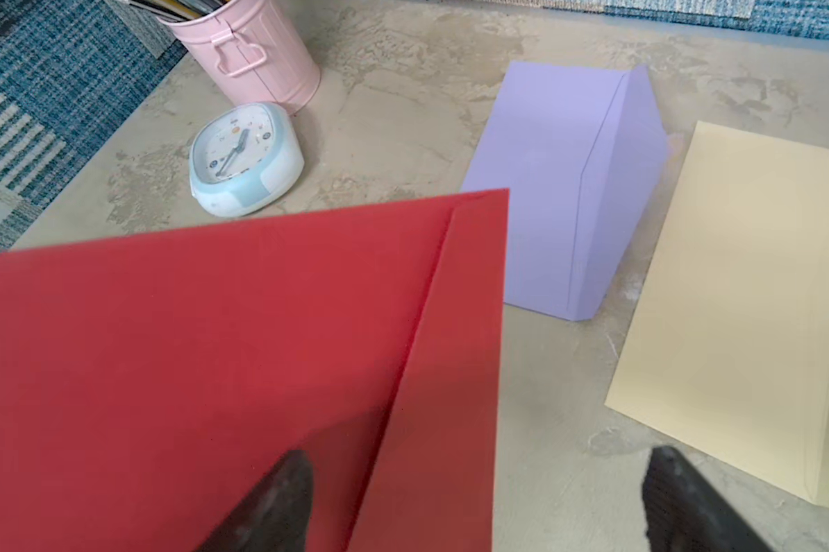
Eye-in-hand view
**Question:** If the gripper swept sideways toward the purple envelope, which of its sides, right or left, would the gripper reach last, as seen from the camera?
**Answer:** right

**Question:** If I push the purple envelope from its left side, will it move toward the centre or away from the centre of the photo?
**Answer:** away from the centre

